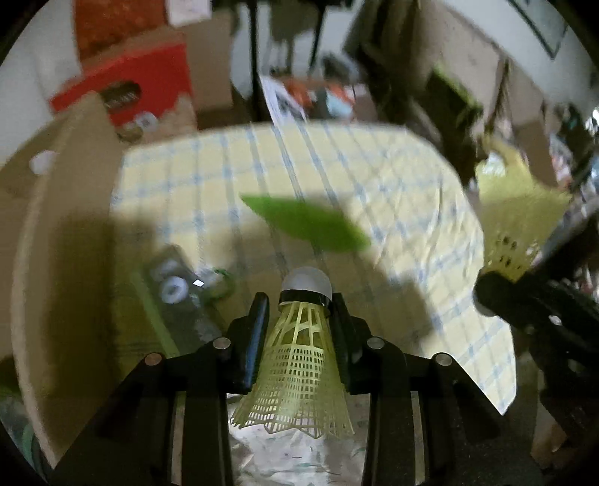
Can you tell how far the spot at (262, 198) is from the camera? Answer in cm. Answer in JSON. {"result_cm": 19.9}
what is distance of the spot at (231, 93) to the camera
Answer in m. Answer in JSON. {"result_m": 0.500}
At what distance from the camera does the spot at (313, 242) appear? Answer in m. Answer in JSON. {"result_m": 0.187}
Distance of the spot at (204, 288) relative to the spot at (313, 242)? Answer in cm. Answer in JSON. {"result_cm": 9.3}
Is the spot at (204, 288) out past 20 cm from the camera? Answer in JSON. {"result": false}
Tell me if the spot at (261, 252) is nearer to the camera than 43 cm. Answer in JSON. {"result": true}
